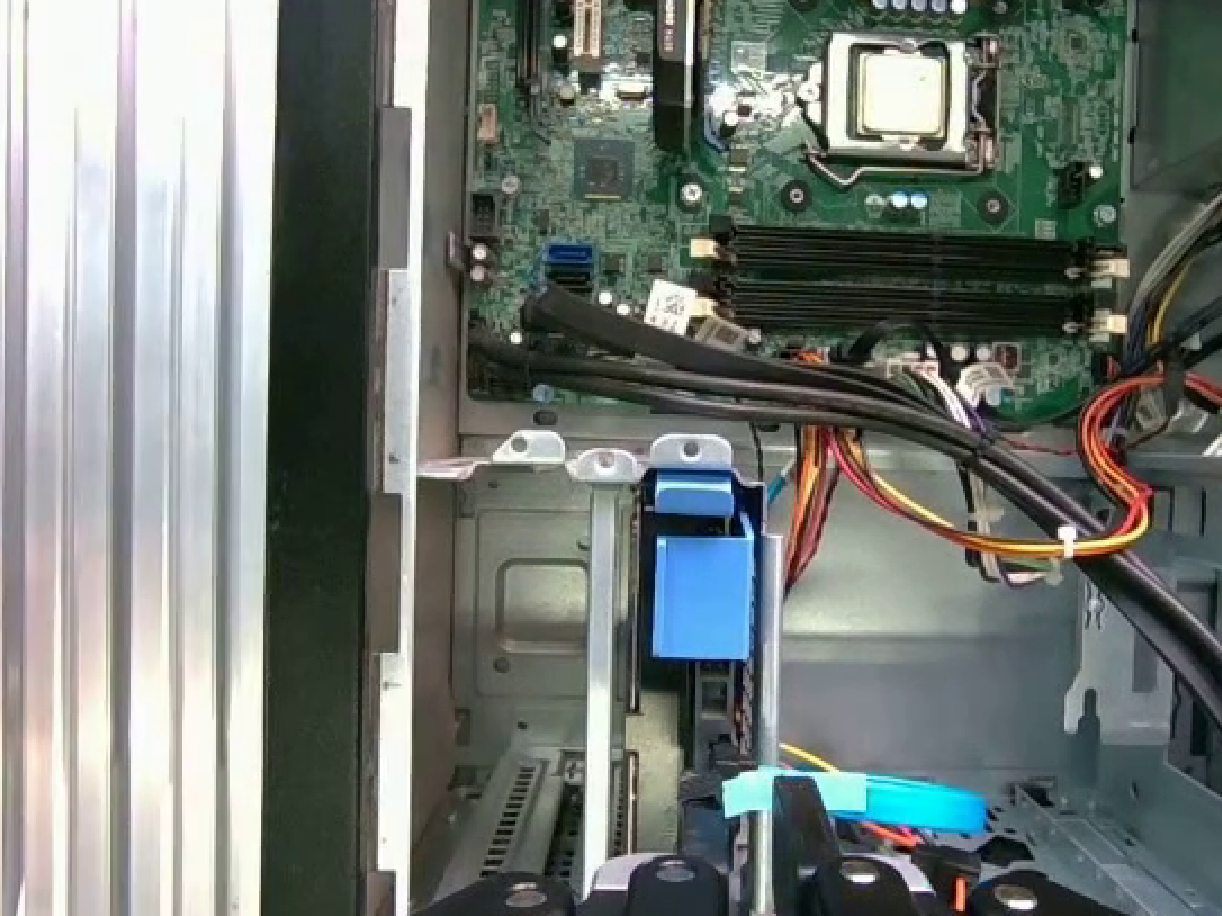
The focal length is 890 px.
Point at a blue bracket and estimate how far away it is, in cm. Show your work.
Position in the image: (703, 617)
Edges: (704, 473), (704, 658)
Size in pixels = 658 - 473 = 185 px
Physical size ≈ 3.9 cm
Depth = focal length · physical size / size in pixels = 890 · 3.9 / 185 = 18.8 cm
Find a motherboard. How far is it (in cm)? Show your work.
Position in the image: (777, 133)
Edges: (473, 151), (1121, 164)
Size in pixels = √((1121 - 473)² + (164 - 151)²) = 648 px
Physical size ≈ 24.5 cm
Depth = focal length · physical size / size in pixels = 890 · 24.5 / 648 = 33.6 cm
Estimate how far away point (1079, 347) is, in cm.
33.9
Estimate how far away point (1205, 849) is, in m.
0.280
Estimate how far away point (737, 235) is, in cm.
32.3
